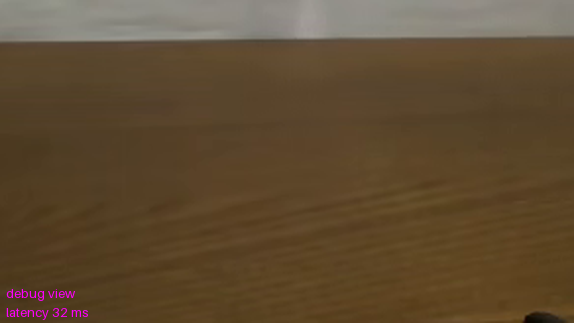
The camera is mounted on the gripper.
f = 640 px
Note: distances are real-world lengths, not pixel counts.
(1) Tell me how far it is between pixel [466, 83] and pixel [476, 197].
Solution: about 19.9 cm
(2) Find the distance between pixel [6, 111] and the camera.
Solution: about 47.6 cm
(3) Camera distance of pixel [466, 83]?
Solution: about 64.5 cm
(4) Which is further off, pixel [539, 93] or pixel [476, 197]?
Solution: pixel [539, 93]
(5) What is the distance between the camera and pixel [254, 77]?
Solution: about 58.7 cm
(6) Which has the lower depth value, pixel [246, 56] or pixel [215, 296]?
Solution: pixel [215, 296]
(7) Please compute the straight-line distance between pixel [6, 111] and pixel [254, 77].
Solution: about 22.3 cm
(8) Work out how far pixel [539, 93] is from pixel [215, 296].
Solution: about 42.8 cm
